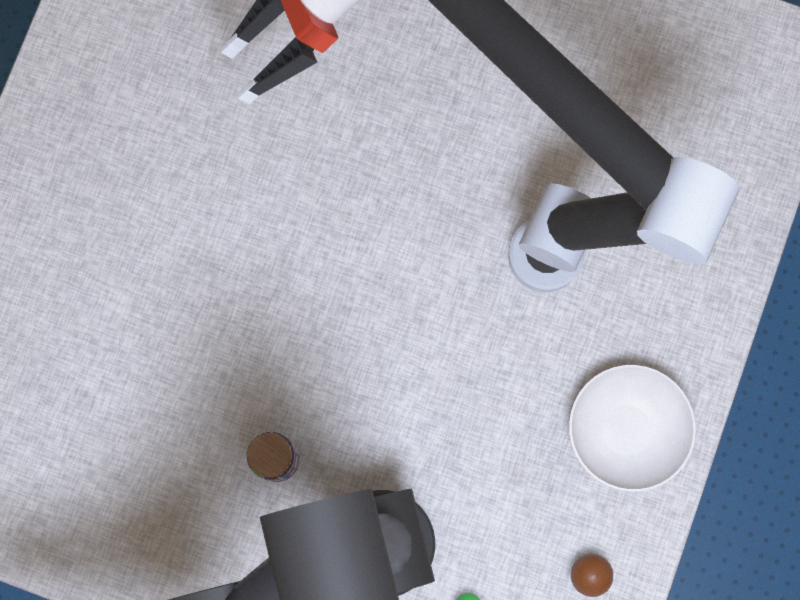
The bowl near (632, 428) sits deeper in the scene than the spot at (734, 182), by 0.50 m.
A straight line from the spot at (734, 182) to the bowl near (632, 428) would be 0.58 m long.
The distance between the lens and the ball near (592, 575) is 1.93 m.
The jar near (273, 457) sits 1.87 m from the camera.
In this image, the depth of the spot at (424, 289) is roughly 2.04 m.
